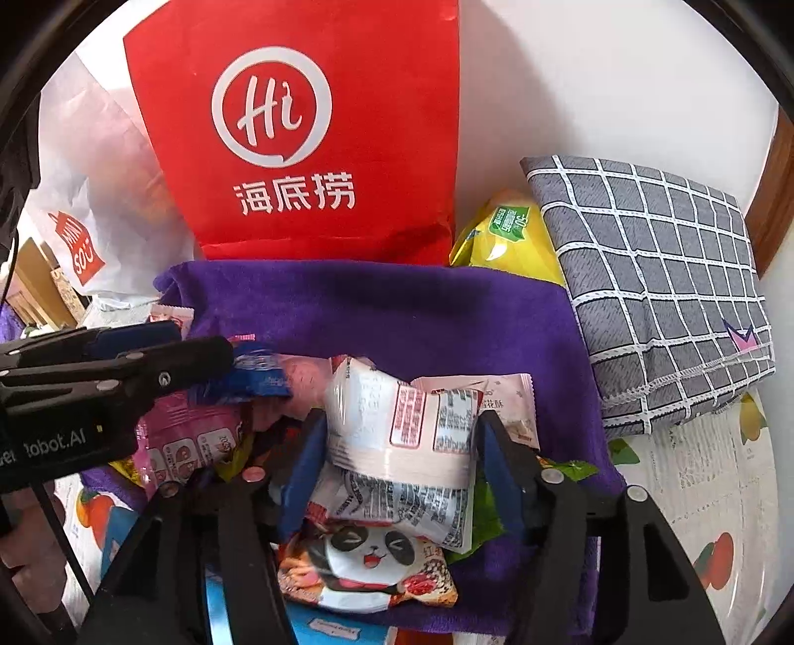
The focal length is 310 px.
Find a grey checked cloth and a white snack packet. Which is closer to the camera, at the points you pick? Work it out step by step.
Grey checked cloth: at (654, 251), depth ≈ 19.0 cm
White snack packet: at (390, 430), depth ≈ 10.7 cm
Compare the depths: 10.7 < 19.0
Closer to the camera: white snack packet
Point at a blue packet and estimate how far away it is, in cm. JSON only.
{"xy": [257, 375], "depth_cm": 14.7}
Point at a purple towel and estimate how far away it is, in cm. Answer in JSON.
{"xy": [420, 321], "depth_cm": 21.6}
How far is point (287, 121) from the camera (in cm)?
13.7
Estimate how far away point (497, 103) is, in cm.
20.6
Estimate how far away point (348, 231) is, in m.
0.204
